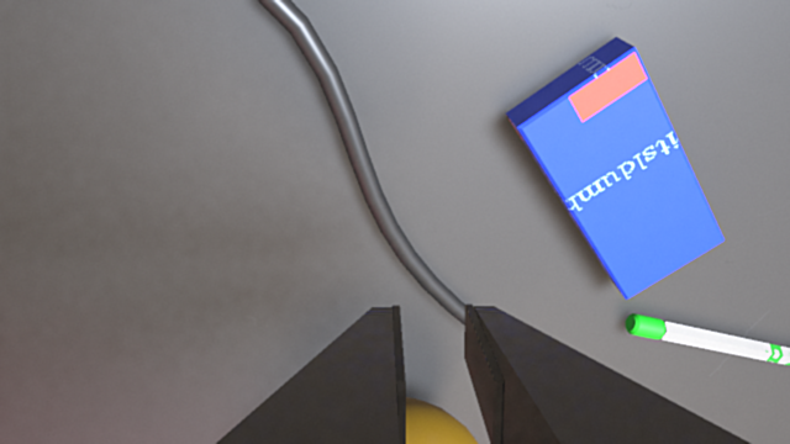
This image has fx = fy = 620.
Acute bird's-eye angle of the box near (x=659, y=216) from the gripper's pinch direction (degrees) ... 55 deg
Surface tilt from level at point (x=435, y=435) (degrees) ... 90 deg
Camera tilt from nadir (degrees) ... 32 deg
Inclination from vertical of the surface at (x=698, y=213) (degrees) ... 90 deg
